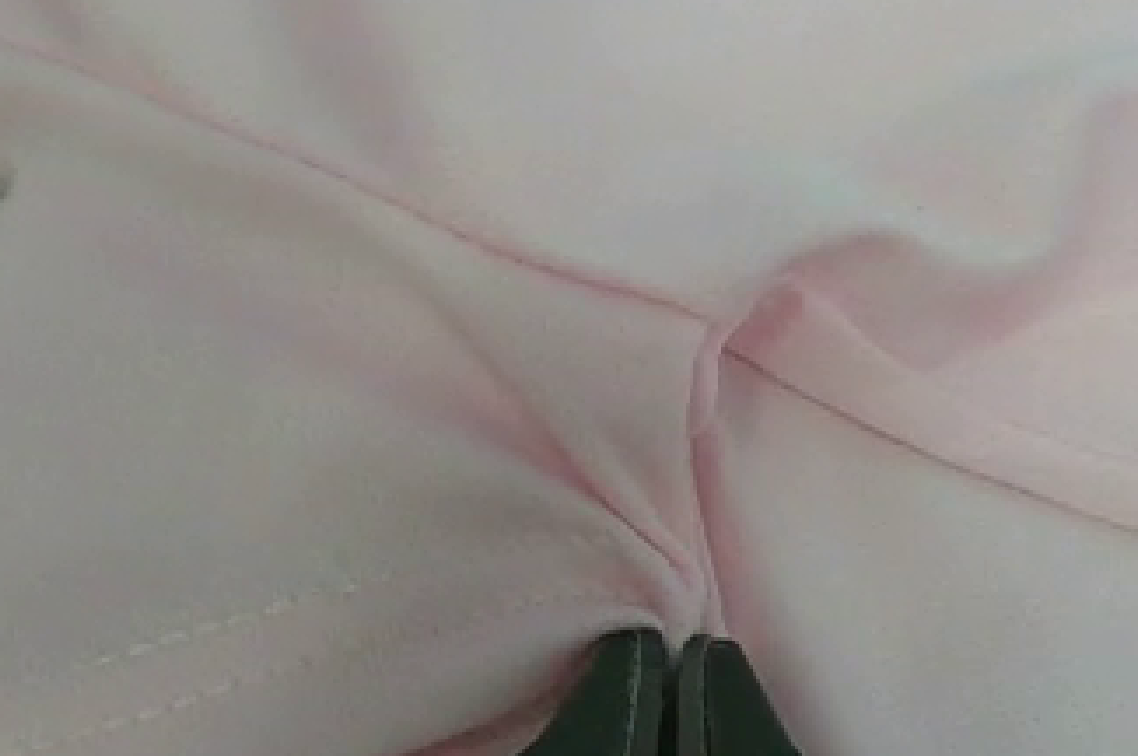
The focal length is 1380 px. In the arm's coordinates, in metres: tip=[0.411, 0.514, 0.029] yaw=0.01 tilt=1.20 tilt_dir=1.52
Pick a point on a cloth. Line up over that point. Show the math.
Cloth: at (281, 201)
Where the gripper would land: (669, 678)
Error right in the picture ≈ -0.045 m
Error up in the picture ≈ 0.051 m
Picture right, in the arm's axes = (cos(yaw), sin(yaw)) = (cos(0.01), sin(0.01)) = (1.000, 0.010)
Picture up, in the arm's axes = (-sin(yaw), cos(yaw)) = (-0.010, 1.000)
Move = error right × picture right + error up × picture up = -0.045 × (1.000, 0.010) + 0.051 × (-0.010, 1.000) = (-0.046, 0.051) m
New position = tip + move = (0.411, 0.514) + (-0.046, 0.051) = (0.365, 0.565) m
Length of the move = √((-0.046)² + 0.051²) = 0.069 m
Lined up before moving (within 0.02 m)? 0.069 ≥ 0.02, so no
